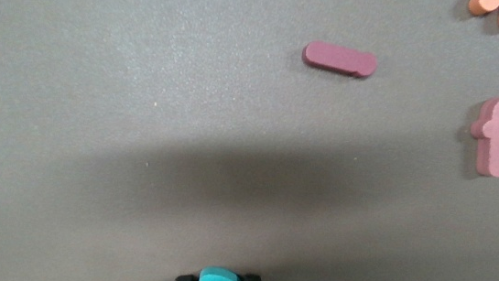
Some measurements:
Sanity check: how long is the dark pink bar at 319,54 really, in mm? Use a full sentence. Physically, the dark pink bar at 319,54 is about 30 mm in length.
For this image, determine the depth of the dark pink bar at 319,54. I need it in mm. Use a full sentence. Relative to the camera, the dark pink bar at 319,54 sits at a depth of 137 mm.
